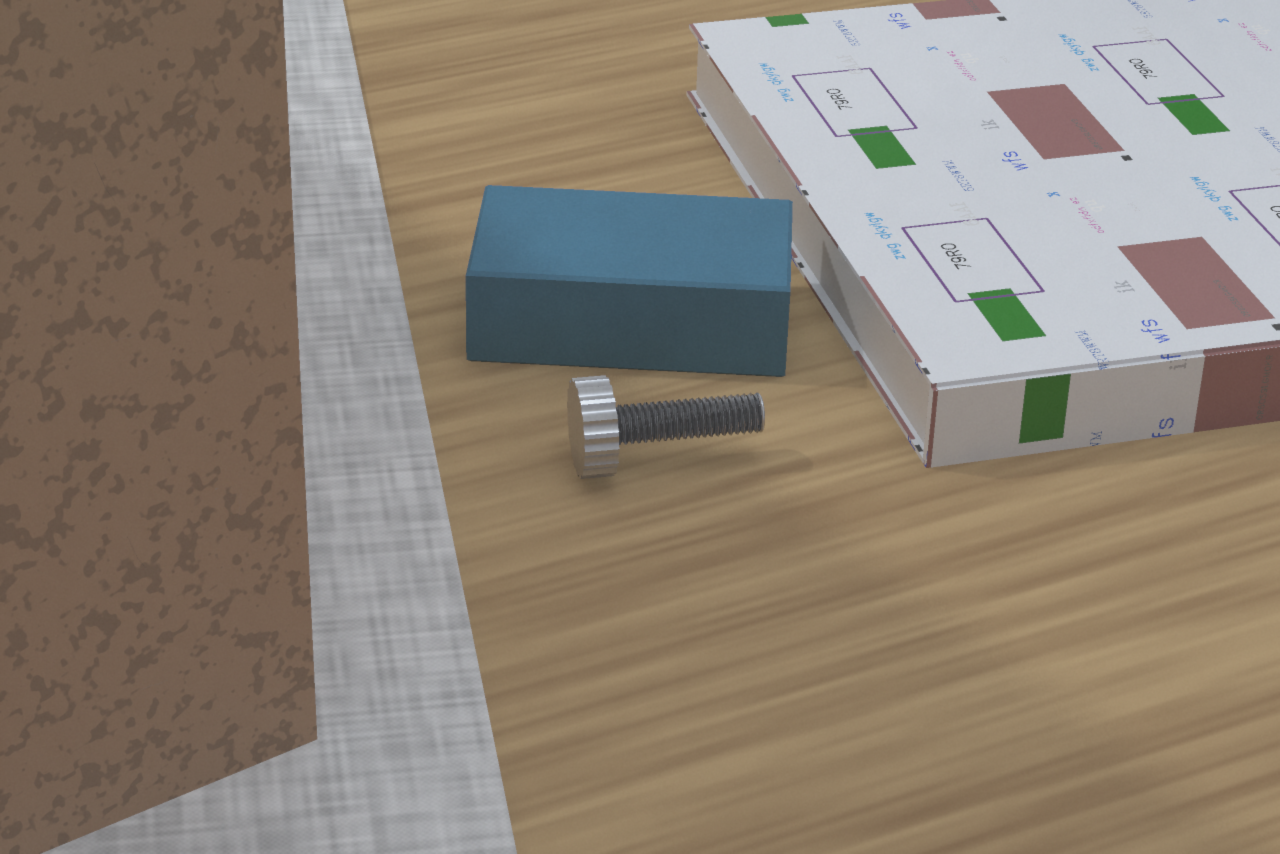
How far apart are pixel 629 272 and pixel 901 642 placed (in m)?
0.107

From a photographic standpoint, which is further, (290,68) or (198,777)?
(290,68)

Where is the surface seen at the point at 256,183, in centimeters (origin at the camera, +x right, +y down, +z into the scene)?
(-5.5, -3.5, 41.1)

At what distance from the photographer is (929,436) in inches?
21.43

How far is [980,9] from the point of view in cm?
68.4

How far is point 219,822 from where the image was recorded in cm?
45.3

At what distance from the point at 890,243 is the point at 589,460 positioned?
0.300 ft

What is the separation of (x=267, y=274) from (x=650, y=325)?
160 millimetres

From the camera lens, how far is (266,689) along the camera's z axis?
459 mm

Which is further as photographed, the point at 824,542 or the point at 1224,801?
the point at 824,542

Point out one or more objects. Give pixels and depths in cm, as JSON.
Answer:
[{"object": "bolt", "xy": [646, 422], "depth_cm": 53.8}]

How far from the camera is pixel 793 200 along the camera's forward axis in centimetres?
61.7

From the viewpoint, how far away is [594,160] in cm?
65.3

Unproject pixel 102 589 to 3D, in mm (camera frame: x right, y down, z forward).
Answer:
(-81, 24, 429)

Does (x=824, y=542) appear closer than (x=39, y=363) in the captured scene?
No

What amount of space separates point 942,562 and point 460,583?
0.089m

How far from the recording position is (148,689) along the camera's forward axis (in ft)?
1.455

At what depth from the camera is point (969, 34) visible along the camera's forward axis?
26.46 inches
